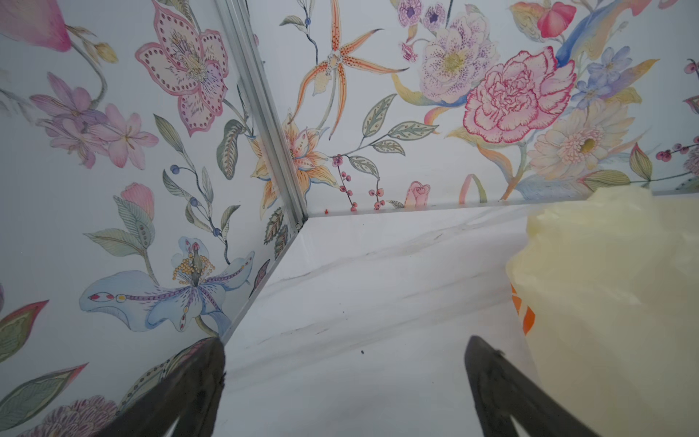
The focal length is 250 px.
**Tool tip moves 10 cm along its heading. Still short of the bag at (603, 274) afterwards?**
no

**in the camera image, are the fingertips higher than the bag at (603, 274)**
No.

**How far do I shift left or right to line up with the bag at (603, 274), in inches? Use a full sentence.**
Relative to the jaws, the side-to-side position of the bag at (603, 274) is 5.8 in to the right.

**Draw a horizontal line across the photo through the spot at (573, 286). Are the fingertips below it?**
Yes.

